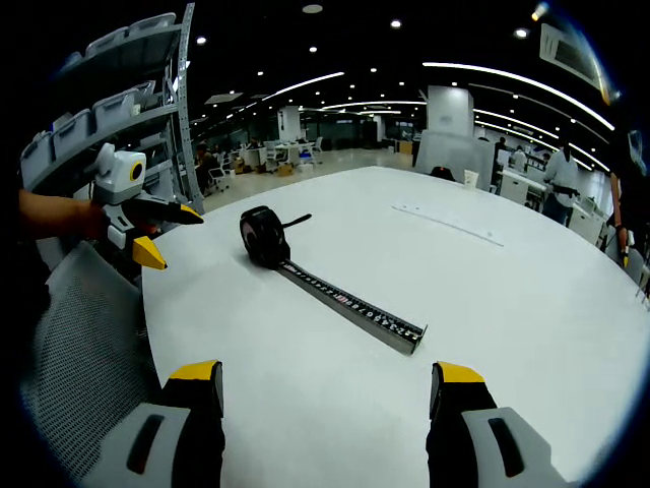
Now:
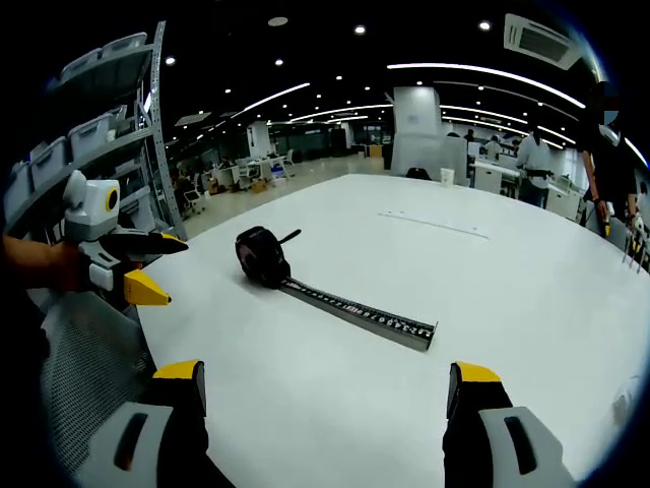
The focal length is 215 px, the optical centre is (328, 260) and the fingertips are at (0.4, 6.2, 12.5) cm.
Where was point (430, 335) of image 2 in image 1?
[417, 338]
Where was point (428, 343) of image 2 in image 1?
[413, 346]
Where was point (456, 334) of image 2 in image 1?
[447, 341]
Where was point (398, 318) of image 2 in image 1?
[387, 315]
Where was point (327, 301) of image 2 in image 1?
[319, 287]
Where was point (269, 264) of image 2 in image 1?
[269, 245]
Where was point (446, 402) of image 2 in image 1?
[428, 403]
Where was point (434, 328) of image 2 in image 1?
[422, 332]
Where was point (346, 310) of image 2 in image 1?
[336, 299]
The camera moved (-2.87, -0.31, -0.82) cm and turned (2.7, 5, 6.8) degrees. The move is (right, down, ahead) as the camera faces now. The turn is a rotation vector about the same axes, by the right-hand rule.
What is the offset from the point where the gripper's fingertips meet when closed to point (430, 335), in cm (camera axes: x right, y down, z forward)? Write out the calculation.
Same point in image 1: (417, 338)
Lens distortion: too large to triangulate
Depth ≈ 20.2 cm
Right of the camera ≈ 10.9 cm
Down from the camera ≈ 8.0 cm
From the fingertips = (right, down, depth) - fingertips = (10.9, 8.0, 20.2) - (0.4, 6.2, 12.5) = (10.5, 1.8, 7.7) cm
Between the fingers? no
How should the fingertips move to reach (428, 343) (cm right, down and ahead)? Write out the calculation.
Same point in image 1: (413, 346)
Lens distortion: too large to triangulate
Depth ≈ 19.8 cm
Right of the camera ≈ 10.5 cm
Down from the camera ≈ 8.7 cm
From the fingertips = (right, down, depth) - fingertips = (10.5, 8.7, 19.8) - (0.4, 6.2, 12.5) = (10.1, 2.5, 7.3) cm
Between the fingers? no
